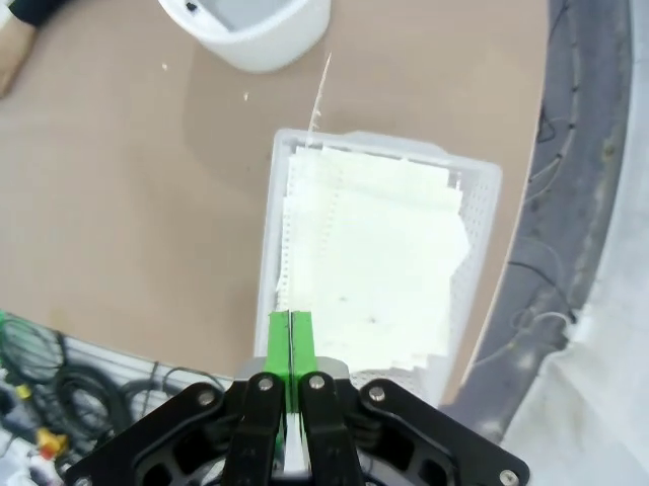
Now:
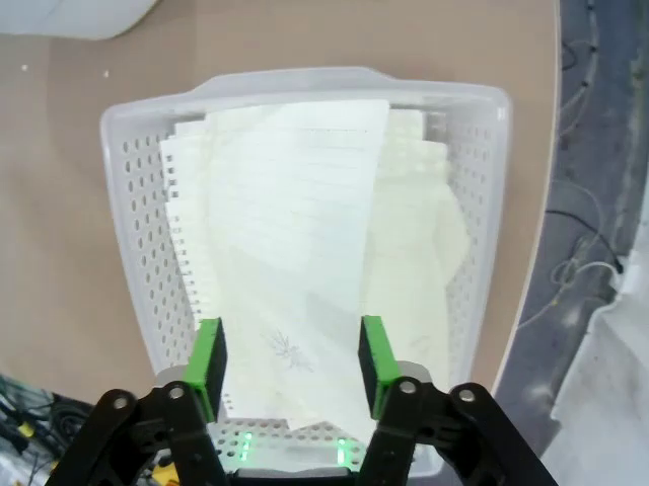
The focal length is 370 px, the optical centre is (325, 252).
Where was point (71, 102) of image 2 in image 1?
[209, 109]
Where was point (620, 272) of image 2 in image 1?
[573, 323]
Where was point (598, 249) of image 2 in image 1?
[555, 301]
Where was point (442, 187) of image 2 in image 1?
[455, 217]
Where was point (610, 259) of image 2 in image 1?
[565, 311]
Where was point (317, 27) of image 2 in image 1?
[396, 108]
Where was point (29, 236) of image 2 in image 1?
[133, 202]
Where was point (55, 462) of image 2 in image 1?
[44, 429]
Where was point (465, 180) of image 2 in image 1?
[470, 213]
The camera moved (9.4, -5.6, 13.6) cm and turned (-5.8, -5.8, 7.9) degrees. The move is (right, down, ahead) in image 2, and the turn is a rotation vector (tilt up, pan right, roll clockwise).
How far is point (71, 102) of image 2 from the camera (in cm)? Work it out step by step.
In image 1: (209, 109)
Lens distortion: too large to triangulate
Depth: about 23.4 cm
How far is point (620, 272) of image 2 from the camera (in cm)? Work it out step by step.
In image 1: (573, 323)
Lens distortion: too large to triangulate
Depth: about 110.5 cm
